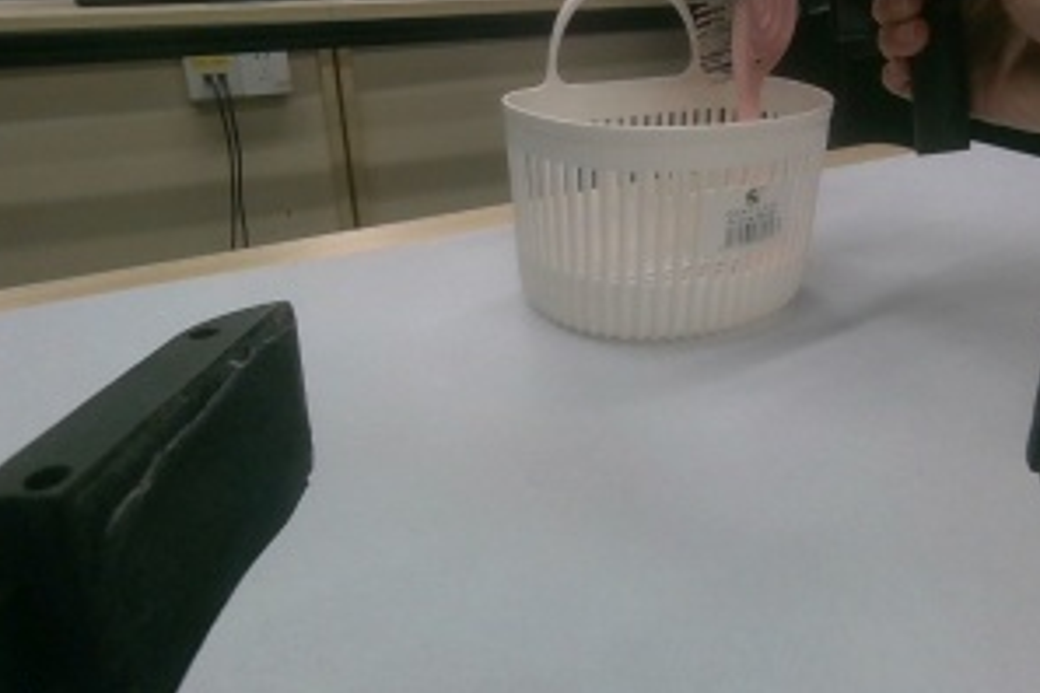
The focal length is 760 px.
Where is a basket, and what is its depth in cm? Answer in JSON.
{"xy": [660, 190], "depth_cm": 31.6}
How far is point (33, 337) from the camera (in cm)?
35.6
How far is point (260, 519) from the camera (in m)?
0.081
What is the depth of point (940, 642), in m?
0.199
